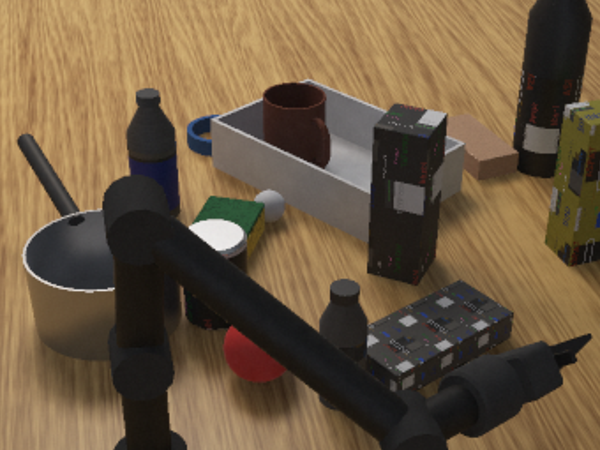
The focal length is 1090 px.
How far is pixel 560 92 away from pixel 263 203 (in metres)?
0.445

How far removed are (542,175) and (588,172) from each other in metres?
0.269

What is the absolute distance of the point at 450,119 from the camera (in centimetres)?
166.8

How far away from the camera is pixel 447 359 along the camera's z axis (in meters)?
1.188

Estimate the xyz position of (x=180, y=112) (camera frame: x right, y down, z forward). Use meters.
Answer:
(-0.187, -0.178, 1.753)

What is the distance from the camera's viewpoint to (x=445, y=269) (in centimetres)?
137.8

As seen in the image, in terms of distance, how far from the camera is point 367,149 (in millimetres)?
1644

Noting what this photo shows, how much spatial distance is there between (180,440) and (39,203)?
0.556 metres

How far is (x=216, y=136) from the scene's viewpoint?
1569 mm

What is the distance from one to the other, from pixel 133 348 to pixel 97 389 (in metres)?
0.241

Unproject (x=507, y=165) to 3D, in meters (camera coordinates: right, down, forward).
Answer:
(0.302, -0.088, 1.580)

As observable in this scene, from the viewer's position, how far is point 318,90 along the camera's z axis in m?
1.562

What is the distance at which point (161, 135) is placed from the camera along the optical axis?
1408 mm

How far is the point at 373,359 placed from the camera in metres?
1.165

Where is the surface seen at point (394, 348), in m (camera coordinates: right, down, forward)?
(0.102, 0.134, 1.180)

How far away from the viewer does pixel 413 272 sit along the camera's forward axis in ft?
4.387
